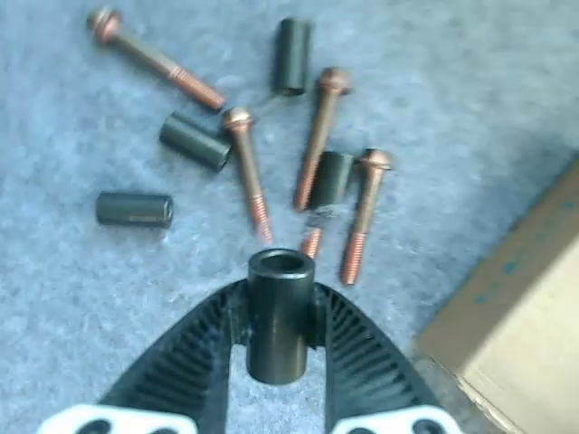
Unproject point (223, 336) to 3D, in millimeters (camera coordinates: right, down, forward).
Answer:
(-19, 30, 102)

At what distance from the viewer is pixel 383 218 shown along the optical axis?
232 millimetres

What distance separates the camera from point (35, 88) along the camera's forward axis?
8.22 inches

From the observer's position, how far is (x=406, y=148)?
23.2 cm

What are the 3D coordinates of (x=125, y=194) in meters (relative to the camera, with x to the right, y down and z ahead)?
(-0.088, -0.011, 0.206)

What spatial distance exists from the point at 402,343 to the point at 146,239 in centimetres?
15.5

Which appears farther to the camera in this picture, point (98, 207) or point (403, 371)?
point (98, 207)

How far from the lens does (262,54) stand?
0.721ft

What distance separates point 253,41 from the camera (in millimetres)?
219

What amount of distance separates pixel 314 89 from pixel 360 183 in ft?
0.19

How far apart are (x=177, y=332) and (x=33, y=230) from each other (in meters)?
0.16

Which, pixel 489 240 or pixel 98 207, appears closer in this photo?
pixel 98 207

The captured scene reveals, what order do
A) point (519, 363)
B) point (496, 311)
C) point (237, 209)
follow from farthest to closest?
1. point (519, 363)
2. point (237, 209)
3. point (496, 311)

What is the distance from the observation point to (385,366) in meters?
0.09

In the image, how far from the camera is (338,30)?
224 millimetres

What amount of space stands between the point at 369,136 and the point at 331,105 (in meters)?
0.03

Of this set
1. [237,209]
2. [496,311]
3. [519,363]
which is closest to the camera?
[496,311]

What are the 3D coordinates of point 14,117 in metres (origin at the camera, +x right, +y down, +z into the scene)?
(-0.146, -0.051, 0.209)

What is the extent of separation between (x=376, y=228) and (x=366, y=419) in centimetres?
16.3

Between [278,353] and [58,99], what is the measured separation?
17.9 centimetres

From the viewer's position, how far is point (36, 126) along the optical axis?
0.689 feet

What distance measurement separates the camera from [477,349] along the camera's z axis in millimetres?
187

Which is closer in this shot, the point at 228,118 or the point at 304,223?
the point at 228,118
